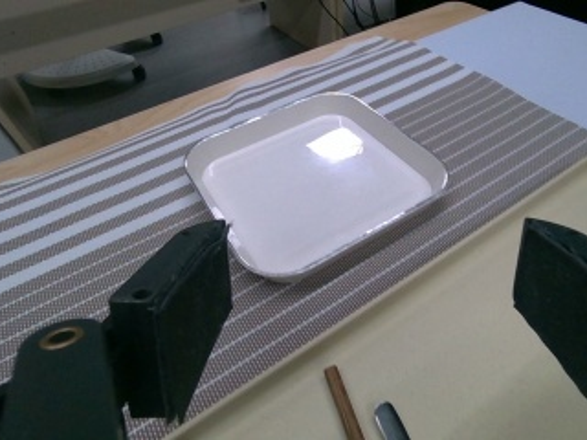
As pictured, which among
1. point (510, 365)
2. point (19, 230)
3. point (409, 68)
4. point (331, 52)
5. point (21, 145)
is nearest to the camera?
point (510, 365)

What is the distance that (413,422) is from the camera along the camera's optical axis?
0.175 meters

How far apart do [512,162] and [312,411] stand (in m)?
0.225

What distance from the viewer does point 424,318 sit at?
0.207 metres

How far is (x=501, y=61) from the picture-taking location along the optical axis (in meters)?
0.380

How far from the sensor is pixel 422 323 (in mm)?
206

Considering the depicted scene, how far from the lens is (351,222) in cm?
25.9

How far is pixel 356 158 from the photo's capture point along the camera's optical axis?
0.303 m

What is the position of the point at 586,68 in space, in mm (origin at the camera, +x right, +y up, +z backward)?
(281, 146, -355)

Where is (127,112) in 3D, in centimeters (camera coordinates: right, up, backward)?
(-63.6, 41.5, -159.8)

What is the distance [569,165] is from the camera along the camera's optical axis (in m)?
0.272

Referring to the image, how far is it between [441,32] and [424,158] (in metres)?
0.245

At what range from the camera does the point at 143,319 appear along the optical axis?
2.61 inches

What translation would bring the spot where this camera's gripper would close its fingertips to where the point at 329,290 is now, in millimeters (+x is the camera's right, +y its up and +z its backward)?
(1, -33, -118)

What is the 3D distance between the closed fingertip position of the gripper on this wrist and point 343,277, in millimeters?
125

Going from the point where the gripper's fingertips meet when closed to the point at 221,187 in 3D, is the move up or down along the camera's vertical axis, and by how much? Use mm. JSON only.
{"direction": "up", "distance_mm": 31}

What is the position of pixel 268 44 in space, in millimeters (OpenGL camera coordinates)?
(-111, 817, -1870)

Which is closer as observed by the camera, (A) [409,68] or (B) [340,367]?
(B) [340,367]

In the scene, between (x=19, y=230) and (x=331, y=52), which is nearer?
(x=19, y=230)

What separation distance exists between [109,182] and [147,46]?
1935 mm

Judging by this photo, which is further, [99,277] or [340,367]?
[99,277]

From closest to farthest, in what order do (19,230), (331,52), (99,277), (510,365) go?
(510,365)
(99,277)
(19,230)
(331,52)

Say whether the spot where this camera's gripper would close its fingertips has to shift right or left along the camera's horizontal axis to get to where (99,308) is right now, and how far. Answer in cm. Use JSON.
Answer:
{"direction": "left", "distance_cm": 13.2}

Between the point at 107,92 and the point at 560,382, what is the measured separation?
1.880 meters

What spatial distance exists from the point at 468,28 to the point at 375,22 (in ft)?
4.813

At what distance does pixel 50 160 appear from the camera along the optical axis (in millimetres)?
390

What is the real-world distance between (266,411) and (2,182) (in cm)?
32.9
